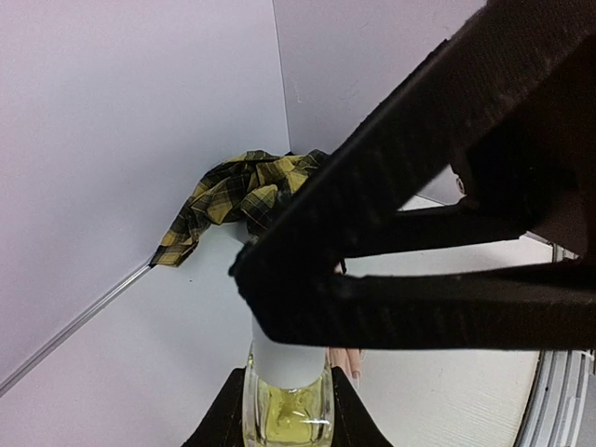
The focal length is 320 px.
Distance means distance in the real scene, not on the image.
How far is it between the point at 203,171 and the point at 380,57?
47.3 cm

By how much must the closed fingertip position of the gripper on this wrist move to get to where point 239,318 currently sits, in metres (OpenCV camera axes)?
(-0.083, 0.113, 0.410)

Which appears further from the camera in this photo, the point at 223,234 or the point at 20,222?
the point at 223,234

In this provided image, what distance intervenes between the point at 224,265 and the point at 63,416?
1.368 feet

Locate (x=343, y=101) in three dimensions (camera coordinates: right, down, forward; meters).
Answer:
(0.131, -0.284, 0.734)

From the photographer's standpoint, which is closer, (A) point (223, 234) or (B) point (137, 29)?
(B) point (137, 29)

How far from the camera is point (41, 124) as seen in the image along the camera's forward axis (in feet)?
1.269

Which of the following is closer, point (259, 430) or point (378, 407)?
point (259, 430)

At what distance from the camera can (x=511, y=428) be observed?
0.290 meters

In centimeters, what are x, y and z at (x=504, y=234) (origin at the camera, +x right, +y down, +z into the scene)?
(7.5, 0.6, 9.3)

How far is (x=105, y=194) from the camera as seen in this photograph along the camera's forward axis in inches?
20.87

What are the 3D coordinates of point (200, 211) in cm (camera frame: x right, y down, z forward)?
(-19.0, -1.3, 66.1)

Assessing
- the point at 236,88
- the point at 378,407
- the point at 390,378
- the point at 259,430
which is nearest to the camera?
the point at 259,430

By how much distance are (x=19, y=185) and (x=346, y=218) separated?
0.569m

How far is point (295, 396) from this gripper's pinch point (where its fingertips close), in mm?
22

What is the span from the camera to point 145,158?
1.896 feet

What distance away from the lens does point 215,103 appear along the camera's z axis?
66.6 centimetres

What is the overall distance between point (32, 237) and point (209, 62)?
495mm

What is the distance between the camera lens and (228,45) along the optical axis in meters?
0.629

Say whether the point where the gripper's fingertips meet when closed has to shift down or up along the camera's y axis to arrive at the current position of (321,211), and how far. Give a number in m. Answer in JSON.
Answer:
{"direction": "up", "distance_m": 0.053}

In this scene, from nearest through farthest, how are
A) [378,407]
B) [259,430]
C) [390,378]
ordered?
[259,430] → [378,407] → [390,378]

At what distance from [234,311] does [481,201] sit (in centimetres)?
48.1

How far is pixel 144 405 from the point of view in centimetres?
38.5

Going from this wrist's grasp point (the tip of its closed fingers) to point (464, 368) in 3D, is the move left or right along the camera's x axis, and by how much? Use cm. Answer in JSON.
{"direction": "right", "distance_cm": 25.4}

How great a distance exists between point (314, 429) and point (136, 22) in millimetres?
621

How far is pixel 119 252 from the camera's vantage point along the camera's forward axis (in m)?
0.594

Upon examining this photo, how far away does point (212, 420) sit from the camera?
62 mm
